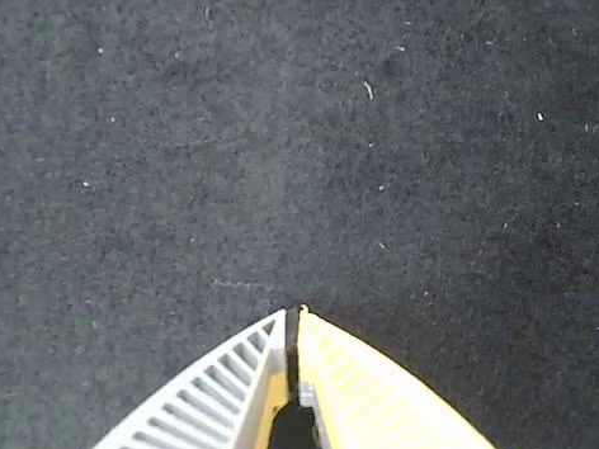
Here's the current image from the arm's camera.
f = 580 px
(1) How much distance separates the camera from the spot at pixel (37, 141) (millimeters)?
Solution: roughly 136 millimeters
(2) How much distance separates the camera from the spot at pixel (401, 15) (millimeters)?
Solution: roughly 141 millimeters
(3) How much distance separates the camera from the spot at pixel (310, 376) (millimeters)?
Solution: roughly 111 millimeters
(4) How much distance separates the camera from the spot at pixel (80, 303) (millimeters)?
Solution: roughly 133 millimeters
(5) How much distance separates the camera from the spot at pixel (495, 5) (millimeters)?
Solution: roughly 141 millimeters
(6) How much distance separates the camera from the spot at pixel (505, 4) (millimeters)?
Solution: roughly 141 millimeters
